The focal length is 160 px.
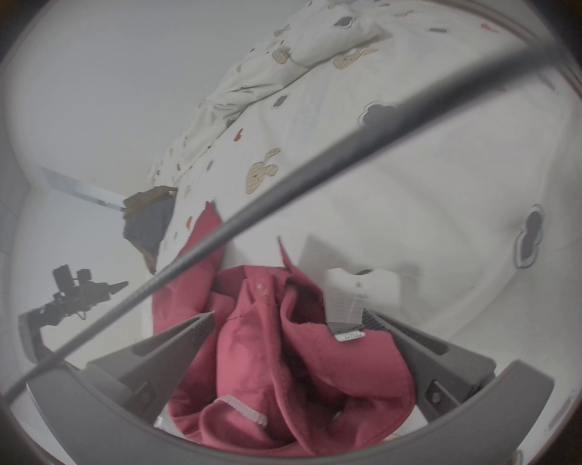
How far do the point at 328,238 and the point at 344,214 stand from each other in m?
0.03

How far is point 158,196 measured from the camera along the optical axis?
0.62 m

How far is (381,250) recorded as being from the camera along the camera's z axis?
11.4 cm

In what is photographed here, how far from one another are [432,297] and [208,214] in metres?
0.34

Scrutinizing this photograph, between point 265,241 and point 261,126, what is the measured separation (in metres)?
0.25

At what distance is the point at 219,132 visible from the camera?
46.7 centimetres

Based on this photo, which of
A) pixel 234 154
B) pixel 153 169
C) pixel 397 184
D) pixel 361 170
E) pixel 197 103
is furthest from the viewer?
pixel 153 169

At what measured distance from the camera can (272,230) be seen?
0.19 meters

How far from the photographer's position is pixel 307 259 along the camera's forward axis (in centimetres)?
15.2

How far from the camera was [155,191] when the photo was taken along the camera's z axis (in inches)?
24.95

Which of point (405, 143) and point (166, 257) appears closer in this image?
point (405, 143)

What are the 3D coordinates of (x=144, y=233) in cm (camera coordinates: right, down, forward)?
(-66.8, -0.1, 59.4)

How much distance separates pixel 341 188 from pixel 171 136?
4.648 feet

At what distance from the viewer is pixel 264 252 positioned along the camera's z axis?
19.2 cm

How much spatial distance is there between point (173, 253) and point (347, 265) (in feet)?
1.81

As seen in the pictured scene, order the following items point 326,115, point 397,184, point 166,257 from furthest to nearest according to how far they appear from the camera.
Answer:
1. point 166,257
2. point 326,115
3. point 397,184

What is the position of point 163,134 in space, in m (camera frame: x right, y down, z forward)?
(-0.948, -0.737, 0.928)

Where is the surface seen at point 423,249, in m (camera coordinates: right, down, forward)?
(0.091, 0.011, 0.094)

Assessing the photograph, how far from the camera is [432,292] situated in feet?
0.27

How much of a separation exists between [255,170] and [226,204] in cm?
8.6

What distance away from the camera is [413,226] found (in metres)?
0.10

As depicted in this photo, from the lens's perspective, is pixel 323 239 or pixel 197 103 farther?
pixel 197 103

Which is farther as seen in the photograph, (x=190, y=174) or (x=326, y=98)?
(x=190, y=174)
